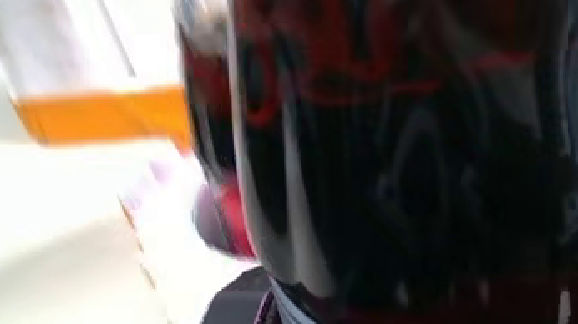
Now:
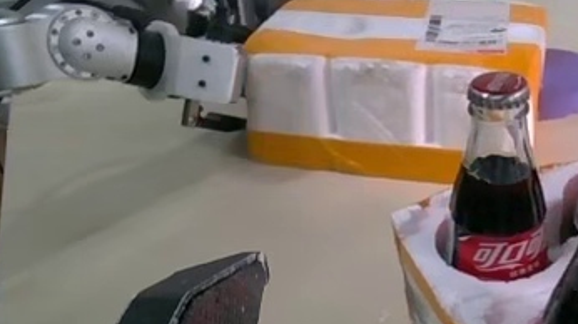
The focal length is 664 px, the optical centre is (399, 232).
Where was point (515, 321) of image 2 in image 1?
out of view
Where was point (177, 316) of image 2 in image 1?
on the gripper
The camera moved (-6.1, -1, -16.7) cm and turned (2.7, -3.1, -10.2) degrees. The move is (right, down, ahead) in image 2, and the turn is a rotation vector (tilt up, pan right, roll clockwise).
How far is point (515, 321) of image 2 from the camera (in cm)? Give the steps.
Match in image 1: out of view, so can't triangulate
Estimated depth ≈ 29.1 cm
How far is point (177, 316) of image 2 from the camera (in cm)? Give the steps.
Match in image 1: it moves with the camera, so can't triangulate
Estimated depth ≈ 7.2 cm
